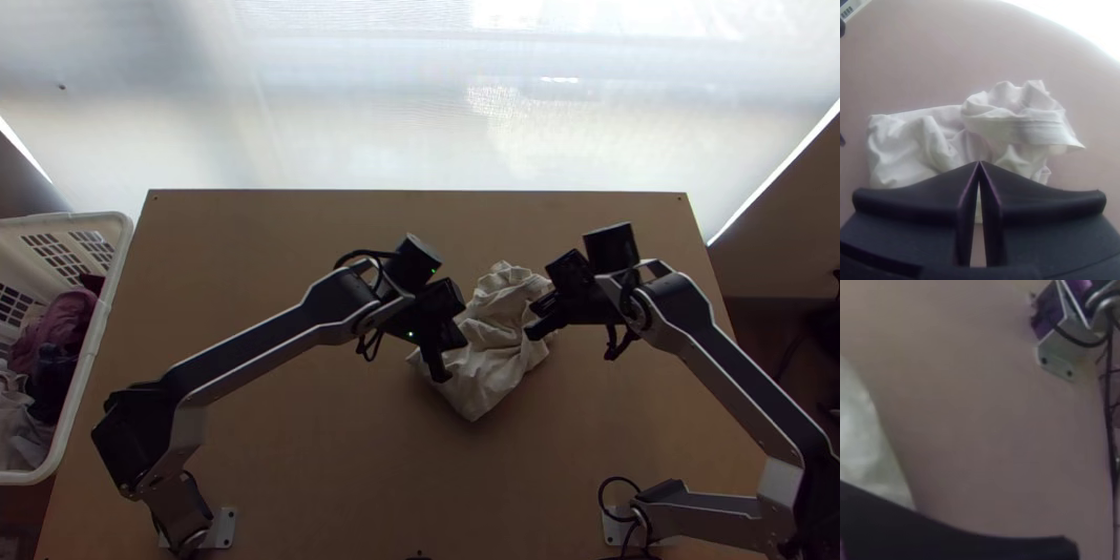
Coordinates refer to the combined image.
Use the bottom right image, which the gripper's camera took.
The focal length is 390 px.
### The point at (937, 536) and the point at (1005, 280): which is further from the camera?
the point at (1005, 280)

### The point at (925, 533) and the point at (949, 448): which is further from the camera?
the point at (949, 448)

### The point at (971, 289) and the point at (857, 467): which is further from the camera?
the point at (971, 289)

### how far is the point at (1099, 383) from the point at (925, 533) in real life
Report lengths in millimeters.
roughly 455mm

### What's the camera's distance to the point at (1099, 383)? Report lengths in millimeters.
roughly 481mm

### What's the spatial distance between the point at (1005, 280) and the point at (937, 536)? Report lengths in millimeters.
roughly 448mm

